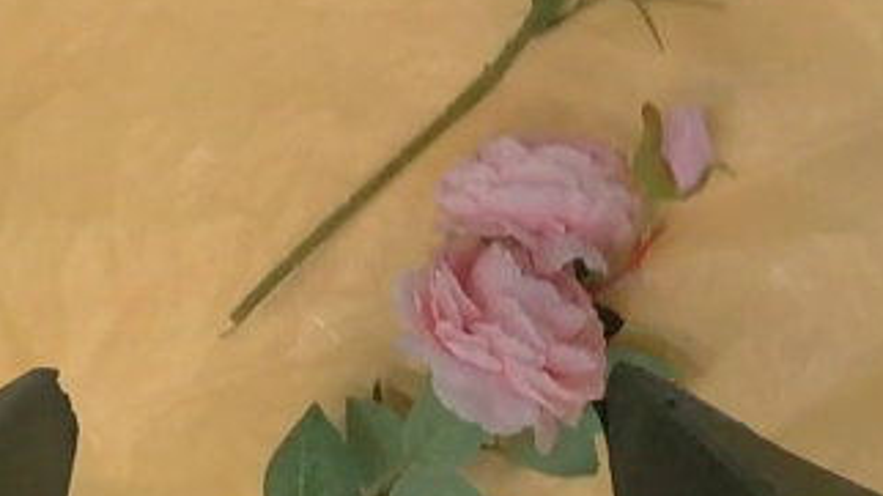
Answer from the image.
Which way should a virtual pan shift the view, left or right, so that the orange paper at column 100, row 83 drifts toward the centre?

left

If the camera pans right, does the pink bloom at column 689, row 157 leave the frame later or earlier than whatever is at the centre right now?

later

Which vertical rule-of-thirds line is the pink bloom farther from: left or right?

left

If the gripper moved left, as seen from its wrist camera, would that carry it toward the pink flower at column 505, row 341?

no

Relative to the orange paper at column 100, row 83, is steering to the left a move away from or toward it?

toward

